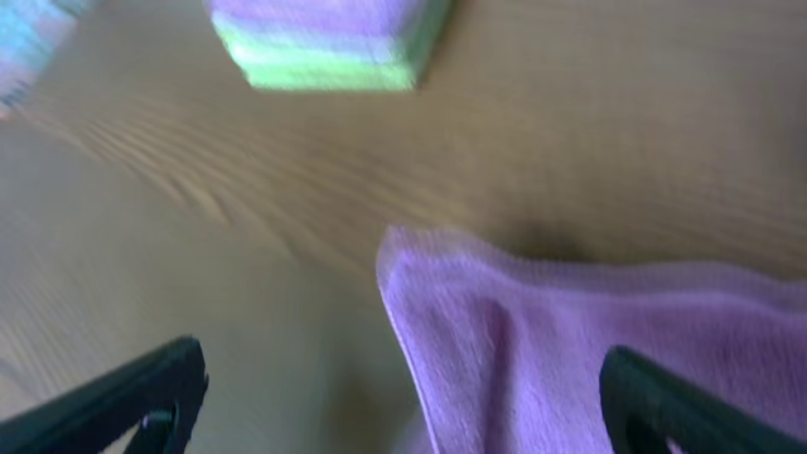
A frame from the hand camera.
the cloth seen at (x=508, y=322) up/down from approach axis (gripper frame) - 4.4 cm down
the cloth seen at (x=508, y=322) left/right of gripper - right
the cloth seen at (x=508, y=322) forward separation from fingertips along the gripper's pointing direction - 7.6 cm
